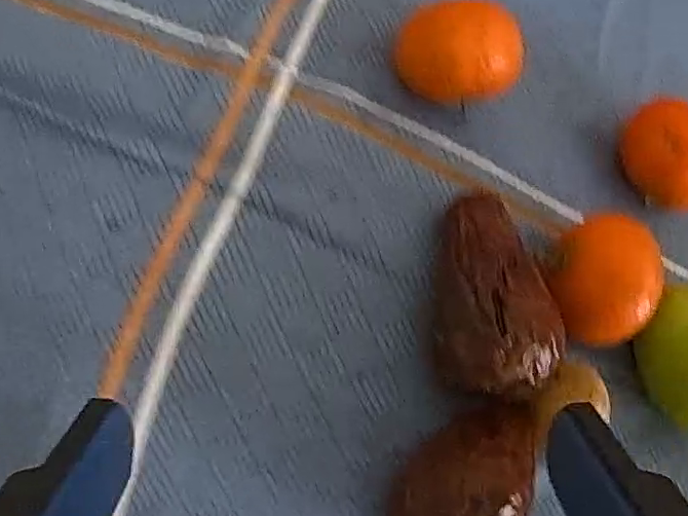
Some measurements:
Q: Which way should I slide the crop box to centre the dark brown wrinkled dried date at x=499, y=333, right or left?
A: right
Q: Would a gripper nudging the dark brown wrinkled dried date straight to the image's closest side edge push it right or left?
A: right
